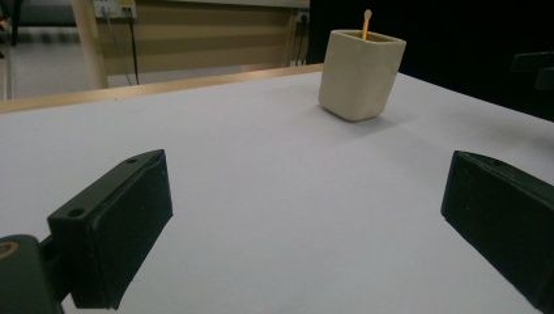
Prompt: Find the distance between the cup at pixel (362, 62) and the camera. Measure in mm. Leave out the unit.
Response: 353

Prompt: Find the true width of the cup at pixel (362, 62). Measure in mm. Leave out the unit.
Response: 99

